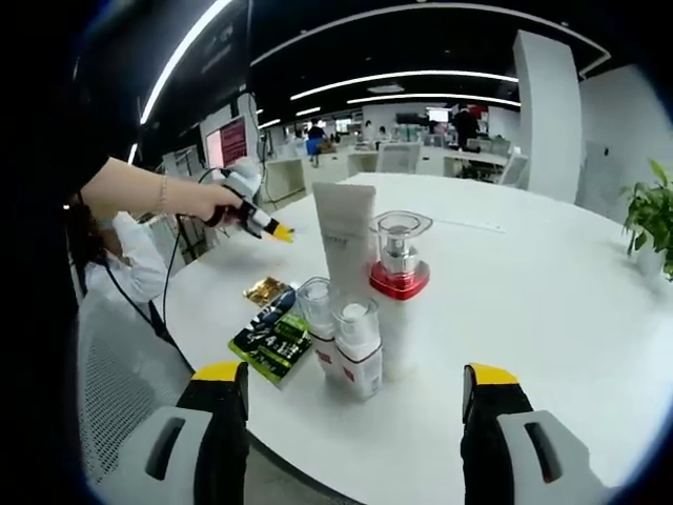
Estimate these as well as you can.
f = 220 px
(1) Can you tell how far the point at (263, 317) is from the camera (meters)?
Solution: 0.309 meters
(2) The point at (367, 95) — depth (meters)?
Solution: 4.420 meters
(3) Which of these two is further from the camera: the point at (205, 308), the point at (440, 194)?
Solution: The point at (440, 194)
